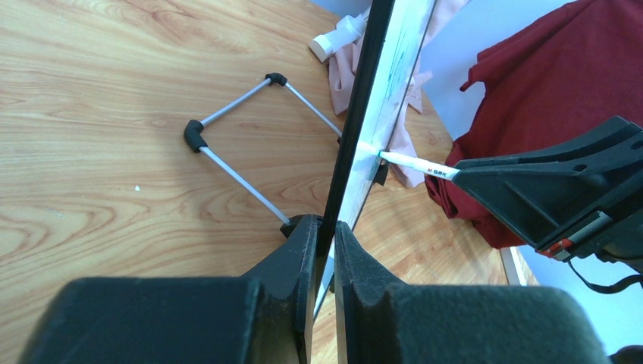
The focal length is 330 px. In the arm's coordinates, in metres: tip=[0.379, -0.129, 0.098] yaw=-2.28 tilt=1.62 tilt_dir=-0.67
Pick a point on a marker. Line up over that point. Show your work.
Marker: pixel (427, 167)
Going straight down, the gripper lands at: (325, 226)
Gap right in the image ≈ 0.099 m
Gap up in the image ≈ 0.103 m
Image right, in the arm's axes = (cos(yaw), sin(yaw)) = (cos(-2.28), sin(-2.28)) = (-0.651, -0.759)
Image up, in the arm's axes = (-sin(yaw), cos(yaw)) = (0.759, -0.651)
Move = gap right × image right + gap up × image up = 0.099 × (-0.651, -0.759) + 0.103 × (0.759, -0.651) = (0.014, -0.142) m
New position = tip + move = (0.379, -0.129) + (0.014, -0.142) = (0.393, -0.271) m
Length of the move = √(0.014² + (-0.142)²) = 0.143 m
Lined up to begin with (within 0.02 m)? 0.143 ≥ 0.02, so no
